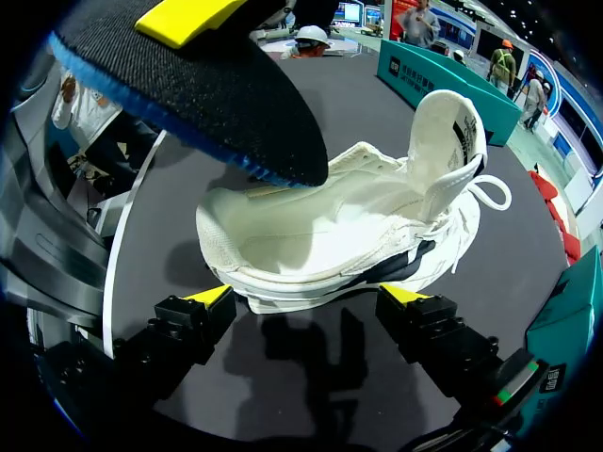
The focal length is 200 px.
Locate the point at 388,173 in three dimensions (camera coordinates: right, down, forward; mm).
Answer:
(64, -33, 138)

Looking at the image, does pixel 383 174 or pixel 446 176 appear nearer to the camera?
pixel 446 176

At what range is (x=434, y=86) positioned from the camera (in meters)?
0.281

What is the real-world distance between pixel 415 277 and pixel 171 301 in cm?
18.3

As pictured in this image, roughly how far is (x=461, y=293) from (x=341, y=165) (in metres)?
0.209

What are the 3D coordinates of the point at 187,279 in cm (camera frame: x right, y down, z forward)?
(-13.6, 7.3, 19.9)

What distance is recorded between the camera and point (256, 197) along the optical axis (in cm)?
13.4

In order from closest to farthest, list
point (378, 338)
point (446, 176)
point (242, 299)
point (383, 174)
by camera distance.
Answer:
point (446, 176)
point (383, 174)
point (378, 338)
point (242, 299)

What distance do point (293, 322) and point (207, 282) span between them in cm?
10.4

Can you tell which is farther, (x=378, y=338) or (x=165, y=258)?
(x=165, y=258)

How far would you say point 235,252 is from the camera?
105 millimetres

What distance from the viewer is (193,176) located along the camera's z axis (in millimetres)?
286

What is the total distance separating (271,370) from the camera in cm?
14.8

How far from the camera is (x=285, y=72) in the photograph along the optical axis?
0.529 meters

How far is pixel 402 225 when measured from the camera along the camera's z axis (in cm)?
9.4

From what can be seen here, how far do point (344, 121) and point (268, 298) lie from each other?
33.7 cm

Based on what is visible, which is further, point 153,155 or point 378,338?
point 153,155

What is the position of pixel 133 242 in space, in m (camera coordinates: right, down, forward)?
(-0.268, 0.039, 0.227)

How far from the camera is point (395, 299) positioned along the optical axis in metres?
0.089

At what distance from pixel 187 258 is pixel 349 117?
1.198 feet

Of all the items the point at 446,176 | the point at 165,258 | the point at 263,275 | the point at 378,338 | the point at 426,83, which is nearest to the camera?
the point at 446,176

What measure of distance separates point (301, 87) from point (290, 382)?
58.2 centimetres

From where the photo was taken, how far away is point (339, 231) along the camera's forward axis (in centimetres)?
17.1
